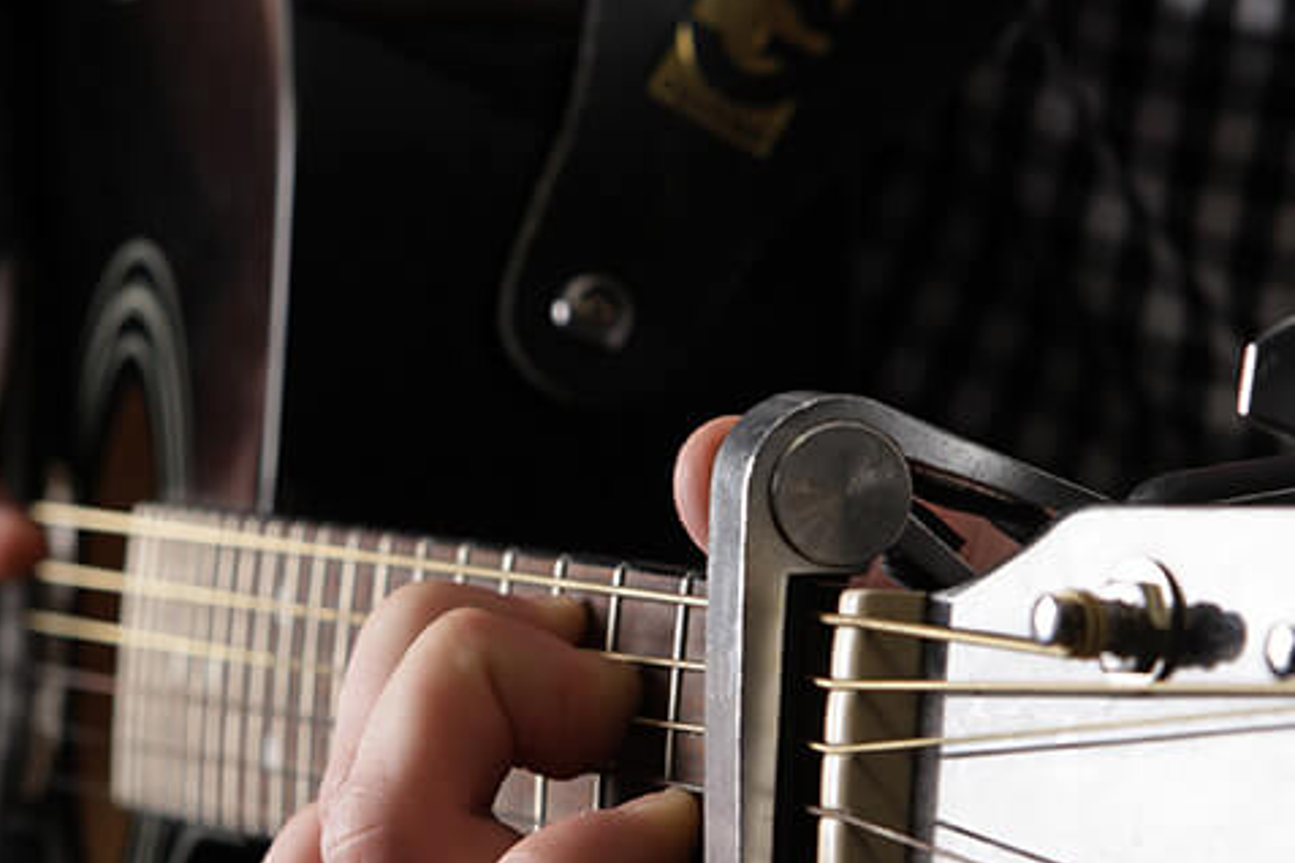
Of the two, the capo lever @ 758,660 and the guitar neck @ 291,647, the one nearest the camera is the capo lever.
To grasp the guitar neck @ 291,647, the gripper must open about 4.4 centimeters.
